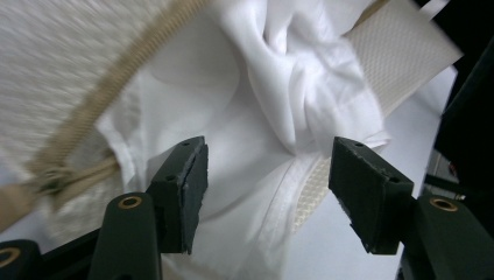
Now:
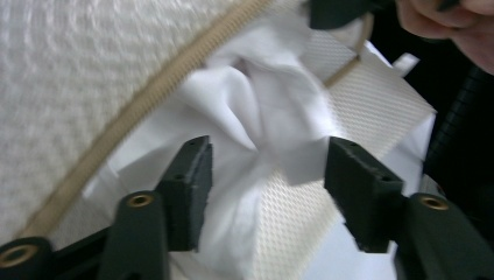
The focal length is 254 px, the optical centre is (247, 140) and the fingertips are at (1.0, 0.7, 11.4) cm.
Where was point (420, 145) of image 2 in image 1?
[439, 98]
